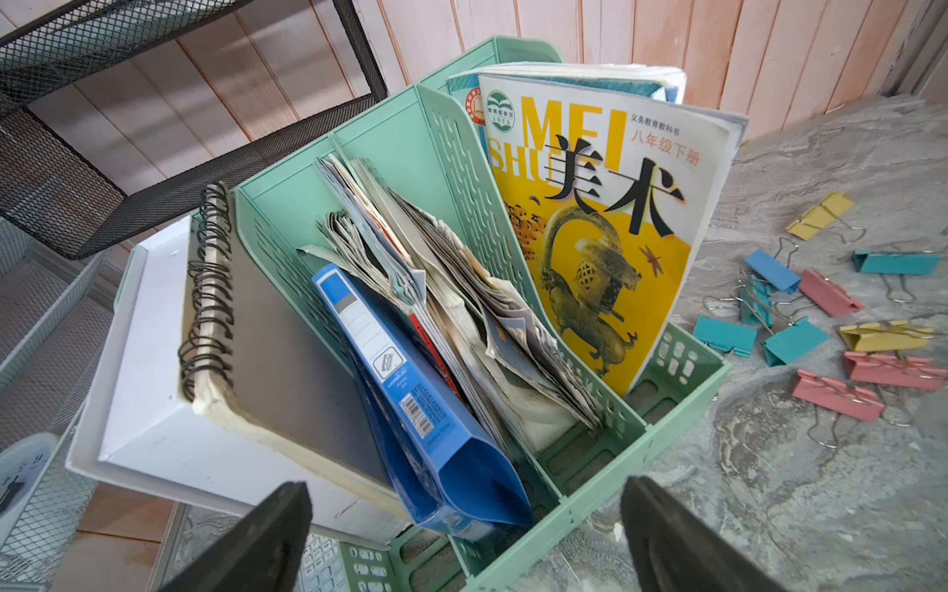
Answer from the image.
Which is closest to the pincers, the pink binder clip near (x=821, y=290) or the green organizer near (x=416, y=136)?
the green organizer
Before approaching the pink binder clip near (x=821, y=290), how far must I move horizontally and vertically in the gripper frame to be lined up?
right 14.2 inches, then down 2.1 inches
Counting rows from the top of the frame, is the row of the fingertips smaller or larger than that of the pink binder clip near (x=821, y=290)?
larger
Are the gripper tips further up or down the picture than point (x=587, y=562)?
up
